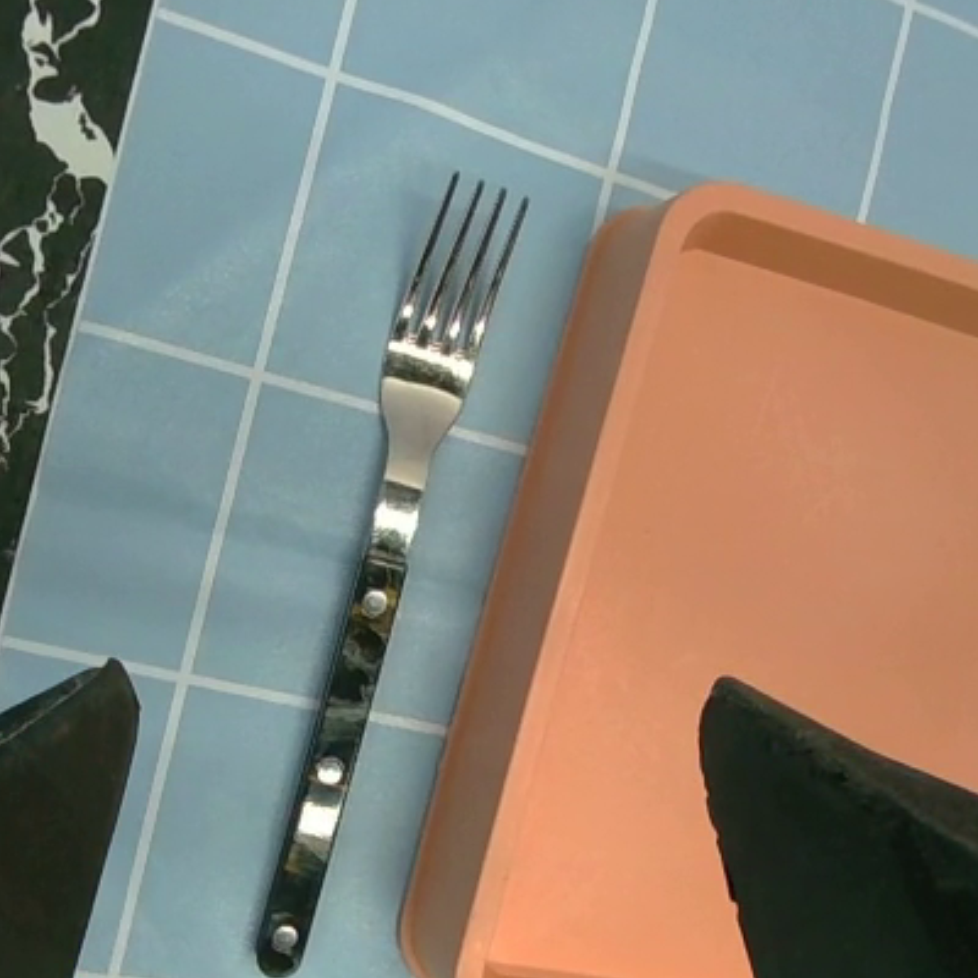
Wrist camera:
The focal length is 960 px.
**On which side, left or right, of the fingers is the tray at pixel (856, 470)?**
right

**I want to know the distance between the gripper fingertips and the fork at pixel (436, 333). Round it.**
14 centimeters

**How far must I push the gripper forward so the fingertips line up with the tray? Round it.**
12 centimeters

